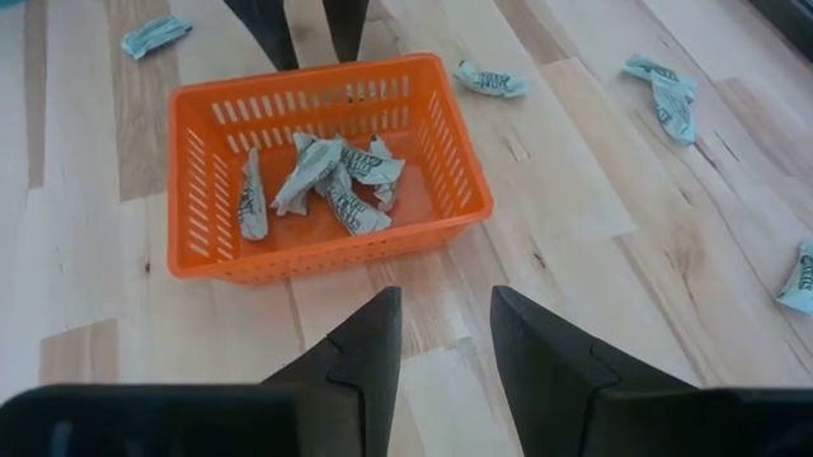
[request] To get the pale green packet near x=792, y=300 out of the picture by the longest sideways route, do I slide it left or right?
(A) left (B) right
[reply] (A)
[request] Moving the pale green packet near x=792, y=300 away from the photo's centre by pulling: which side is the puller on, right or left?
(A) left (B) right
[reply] (B)
